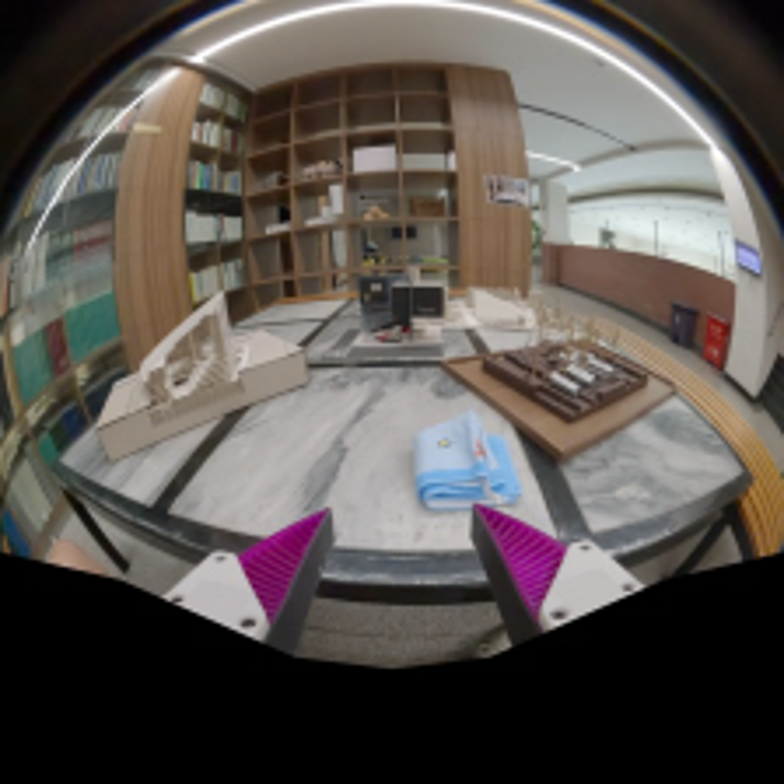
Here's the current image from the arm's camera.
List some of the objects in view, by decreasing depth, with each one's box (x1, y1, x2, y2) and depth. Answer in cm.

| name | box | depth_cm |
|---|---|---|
| white storage box | [354, 144, 396, 172] | 230.8 |
| white architectural model | [469, 287, 536, 329] | 126.4 |
| brown architectural model | [483, 340, 648, 424] | 59.0 |
| white architectural model | [94, 294, 308, 458] | 55.9 |
| folded blue cloth | [413, 410, 522, 511] | 38.6 |

